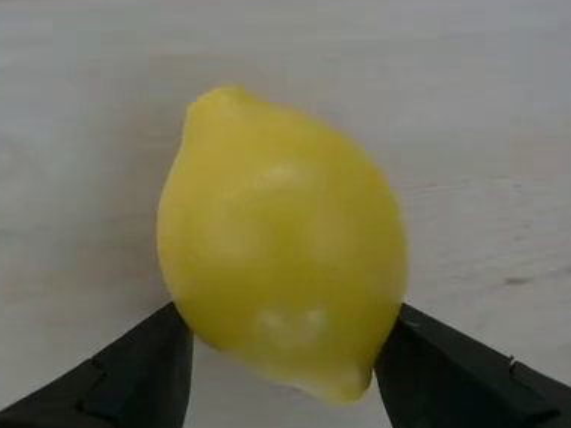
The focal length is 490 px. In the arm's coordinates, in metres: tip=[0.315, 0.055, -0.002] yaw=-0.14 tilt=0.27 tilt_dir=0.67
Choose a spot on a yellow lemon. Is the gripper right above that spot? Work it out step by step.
Yellow lemon: pixel (283, 244)
Going straight down, the gripper lands at: (270, 317)
Error right in the picture ≈ -0.005 m (measured in the arm's xy plane; from this camera angle, the point appears right of the landing spot)
Error up in the picture ≈ 0.022 m
Picture right, in the arm's axes = (cos(yaw), sin(yaw)) = (cos(-0.14), sin(-0.14)) = (0.990, -0.140)
Picture up, in the arm's axes = (-sin(yaw), cos(yaw)) = (0.140, 0.990)
Move = error right × picture right + error up × picture up = -0.005 × (0.990, -0.140) + 0.022 × (0.140, 0.990) = (-0.002, 0.022) m
New position = tip + move = (0.315, 0.055) + (-0.002, 0.022) = (0.313, 0.077) m
Length of the move = √((-0.002)² + 0.022²) = 0.022 m
Lined up (within 0.02 m)? 0.022 ≥ 0.02, so no
